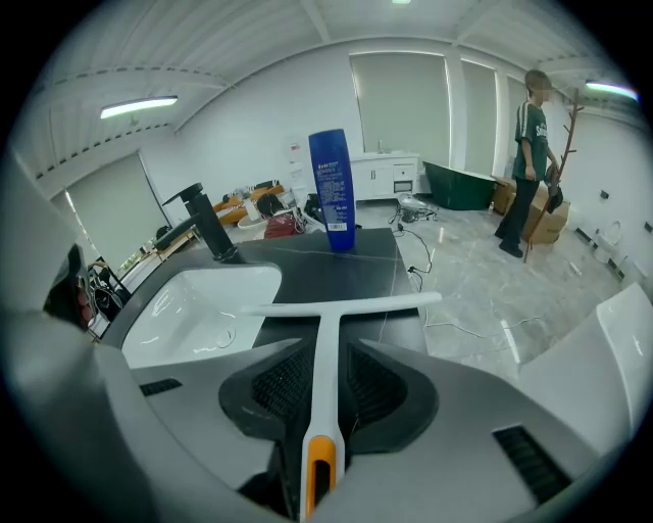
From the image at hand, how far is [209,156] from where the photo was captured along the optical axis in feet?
8.27

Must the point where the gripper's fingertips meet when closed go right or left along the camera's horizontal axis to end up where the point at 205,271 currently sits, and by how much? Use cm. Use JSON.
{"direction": "left", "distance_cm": 29.1}

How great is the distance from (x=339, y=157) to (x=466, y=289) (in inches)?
53.96

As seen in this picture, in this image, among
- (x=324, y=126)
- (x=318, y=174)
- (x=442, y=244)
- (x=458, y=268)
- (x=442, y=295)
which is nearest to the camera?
(x=318, y=174)

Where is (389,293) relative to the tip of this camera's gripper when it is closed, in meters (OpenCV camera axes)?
(0.089, -0.010, 0.093)

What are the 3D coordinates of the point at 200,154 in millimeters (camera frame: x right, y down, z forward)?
(-2917, -2445, 2478)

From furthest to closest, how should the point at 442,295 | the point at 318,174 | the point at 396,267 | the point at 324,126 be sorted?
1. the point at 324,126
2. the point at 442,295
3. the point at 396,267
4. the point at 318,174

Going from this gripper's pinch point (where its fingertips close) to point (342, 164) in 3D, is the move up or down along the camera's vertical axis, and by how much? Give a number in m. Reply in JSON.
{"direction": "up", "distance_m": 0.180}

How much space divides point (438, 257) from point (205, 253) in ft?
5.47

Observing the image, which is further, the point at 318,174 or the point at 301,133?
the point at 301,133

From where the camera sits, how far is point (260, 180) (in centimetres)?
285.5

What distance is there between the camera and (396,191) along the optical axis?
215.5cm

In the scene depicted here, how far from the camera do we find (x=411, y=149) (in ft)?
7.05

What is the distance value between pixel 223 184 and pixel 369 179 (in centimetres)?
319.9

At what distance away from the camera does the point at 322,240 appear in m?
0.33

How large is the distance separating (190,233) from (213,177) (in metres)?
1.41

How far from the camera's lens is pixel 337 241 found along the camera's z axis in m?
0.26

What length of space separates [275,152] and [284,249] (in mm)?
3097

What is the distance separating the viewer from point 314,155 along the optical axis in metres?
0.18

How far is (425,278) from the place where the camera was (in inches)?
44.57

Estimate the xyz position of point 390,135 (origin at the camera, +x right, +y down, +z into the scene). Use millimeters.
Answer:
(1049, -2151, 2080)

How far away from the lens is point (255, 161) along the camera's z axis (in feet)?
8.55

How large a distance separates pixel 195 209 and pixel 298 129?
293.1 cm

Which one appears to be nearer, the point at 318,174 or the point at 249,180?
the point at 318,174

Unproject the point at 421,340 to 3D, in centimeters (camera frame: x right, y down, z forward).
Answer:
(10.1, 8.5, 14.1)

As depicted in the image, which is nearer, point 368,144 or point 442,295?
point 442,295

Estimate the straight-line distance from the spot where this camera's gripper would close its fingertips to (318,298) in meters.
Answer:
0.10
